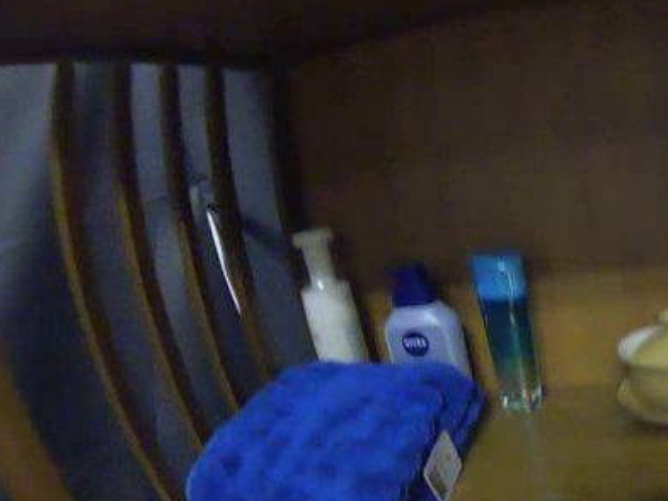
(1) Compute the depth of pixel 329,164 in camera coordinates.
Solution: 22.1 inches
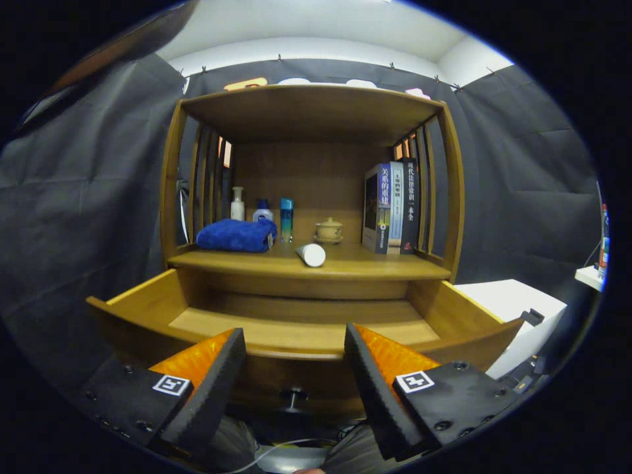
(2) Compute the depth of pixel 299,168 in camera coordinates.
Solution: 28.6 inches
